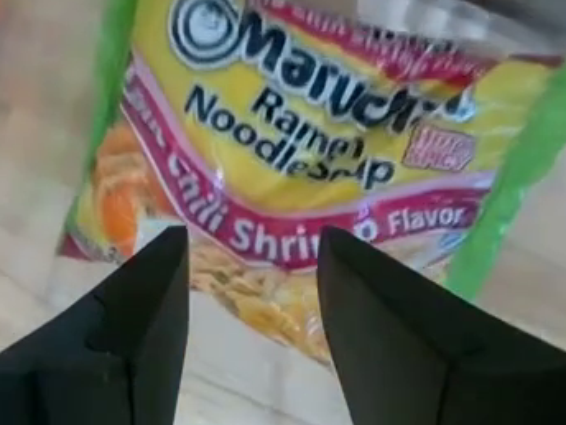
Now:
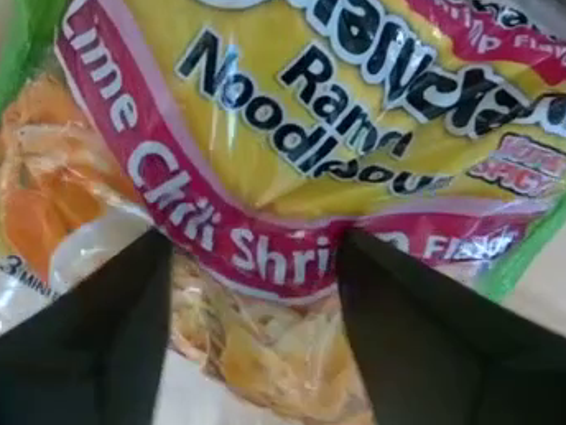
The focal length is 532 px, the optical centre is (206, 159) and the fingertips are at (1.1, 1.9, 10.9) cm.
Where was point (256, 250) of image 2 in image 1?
[256, 235]
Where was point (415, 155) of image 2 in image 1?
[371, 157]
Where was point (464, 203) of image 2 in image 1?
[409, 186]
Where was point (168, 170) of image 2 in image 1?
[188, 177]
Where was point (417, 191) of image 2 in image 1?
[374, 184]
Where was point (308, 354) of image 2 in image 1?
[299, 300]
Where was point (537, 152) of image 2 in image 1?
[447, 138]
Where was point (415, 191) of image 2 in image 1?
[373, 184]
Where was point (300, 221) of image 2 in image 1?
[286, 212]
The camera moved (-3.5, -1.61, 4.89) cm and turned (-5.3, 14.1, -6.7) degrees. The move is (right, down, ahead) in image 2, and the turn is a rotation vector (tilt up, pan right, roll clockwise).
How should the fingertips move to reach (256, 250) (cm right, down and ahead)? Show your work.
Same point in image 1: (256, 235)
Lens distortion: small
With the camera's turn undone = (256, 235) rotated by (5.3, -14.1, 6.7) degrees = (118, 183)
Disparity in x = 118 - 256 = -138 px
Pixels from centre = 118 - 206 = -88 px
Depth = (focal length * move right - pixels from centre * move ahead) / disparity = (532 * (-3.5) - (-88) * 4.89) / (-138) = (-1862 - (-430.32)) / (-138) = -1431.68 / (-138) = 10.4 cm
Right of the camera = (x - centre x) * depth / focal length = (256 - 206) * 10.4 / 532 = 1.0 cm
Down from the camera = (y - centre y) * depth / focal length = (250 - 159) * 10.4 / 532 = 1.8 cm
Offset = (right, down, depth) - fingertips = (1.0, 1.8, 10.4) - (1.1, 1.9, 10.9) = (-0.1, -0.1, -0.5) cm
Between the fingers? yes
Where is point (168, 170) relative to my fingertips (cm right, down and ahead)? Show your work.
Same point in image 1: (188, 177)
Lens distortion: small
With the camera's turn undone = (188, 177) rotated by (5.3, -14.1, 6.7) degrees = (54, 117)
Disparity in x = 54 - 168 = -114 px
Pixels from centre = 54 - 206 = -152 px
Depth = (focal length * move right - pixels from centre * move ahead) / disparity = (532 * (-3.5) - (-152) * 4.89) / (-114) = (-1862 - (-743.28)) / (-114) = -1118.72 / (-114) = 9.8 cm
Right of the camera = (x - centre x) * depth / focal length = (168 - 206) * 9.8 / 532 = -0.7 cm
Down from the camera = (y - centre y) * depth / focal length = (170 - 159) * 9.8 / 532 = 0.2 cm
Offset = (right, down, depth) - fingertips = (-0.7, 0.2, 9.8) - (1.1, 1.9, 10.9) = (-1.8, -1.7, -1.1) cm
Between the fingers? no
